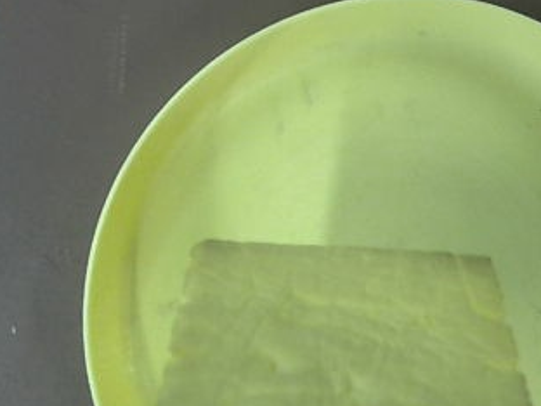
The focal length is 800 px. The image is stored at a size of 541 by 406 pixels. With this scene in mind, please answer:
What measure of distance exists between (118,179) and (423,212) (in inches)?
3.65

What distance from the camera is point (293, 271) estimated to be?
0.162m

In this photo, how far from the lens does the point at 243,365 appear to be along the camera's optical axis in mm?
141

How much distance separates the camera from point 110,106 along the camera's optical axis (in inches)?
9.43

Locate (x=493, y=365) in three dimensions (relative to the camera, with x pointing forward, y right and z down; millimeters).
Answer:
(142, 39, 29)

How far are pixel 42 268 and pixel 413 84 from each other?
0.125 m

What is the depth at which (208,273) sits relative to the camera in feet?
0.526

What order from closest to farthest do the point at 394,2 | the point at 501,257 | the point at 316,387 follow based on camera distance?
the point at 316,387, the point at 394,2, the point at 501,257

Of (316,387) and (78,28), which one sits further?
(78,28)

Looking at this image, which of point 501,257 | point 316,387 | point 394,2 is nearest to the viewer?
point 316,387

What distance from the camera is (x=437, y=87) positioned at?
0.241 metres

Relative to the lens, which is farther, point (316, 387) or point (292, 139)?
point (292, 139)

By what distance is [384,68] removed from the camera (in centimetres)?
23.8

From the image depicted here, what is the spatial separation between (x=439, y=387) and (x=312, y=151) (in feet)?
0.378

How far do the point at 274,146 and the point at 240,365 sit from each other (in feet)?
0.360

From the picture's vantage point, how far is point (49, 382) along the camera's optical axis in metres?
0.247

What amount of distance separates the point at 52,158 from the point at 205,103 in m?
0.050

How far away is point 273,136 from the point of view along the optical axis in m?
0.240

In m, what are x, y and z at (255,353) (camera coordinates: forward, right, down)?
(0.143, -0.003, 0.027)

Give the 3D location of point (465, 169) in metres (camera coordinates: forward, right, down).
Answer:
(0.246, 0.060, -0.010)

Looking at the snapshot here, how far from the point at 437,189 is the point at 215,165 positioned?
0.225ft

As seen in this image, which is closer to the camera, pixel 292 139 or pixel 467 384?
pixel 467 384

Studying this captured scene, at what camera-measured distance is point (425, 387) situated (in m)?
0.137
